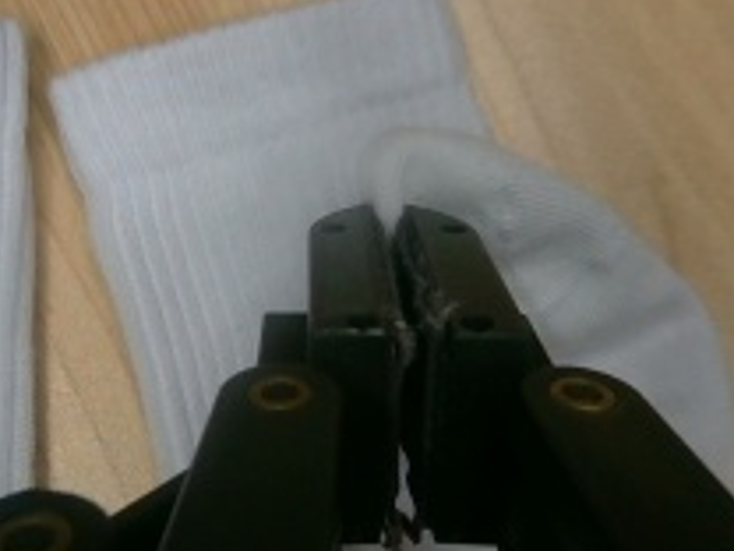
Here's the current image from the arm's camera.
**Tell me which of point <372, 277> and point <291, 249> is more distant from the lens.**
point <291, 249>

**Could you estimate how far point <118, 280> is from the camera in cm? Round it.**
13

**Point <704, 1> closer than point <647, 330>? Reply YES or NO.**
NO

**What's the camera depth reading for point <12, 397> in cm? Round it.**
12

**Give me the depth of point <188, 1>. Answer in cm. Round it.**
14

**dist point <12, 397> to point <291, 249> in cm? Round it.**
5

